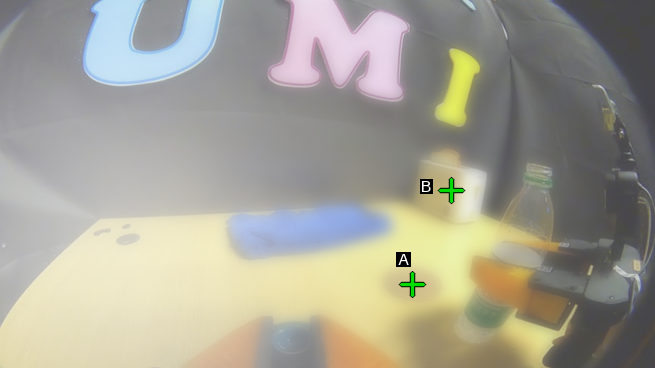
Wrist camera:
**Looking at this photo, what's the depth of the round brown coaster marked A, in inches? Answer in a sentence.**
The camera sees the round brown coaster marked A at a depth of 13.3 inches.

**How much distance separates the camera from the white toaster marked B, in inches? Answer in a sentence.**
The estimated depth of the white toaster marked B from the camera is 25.3 inches.

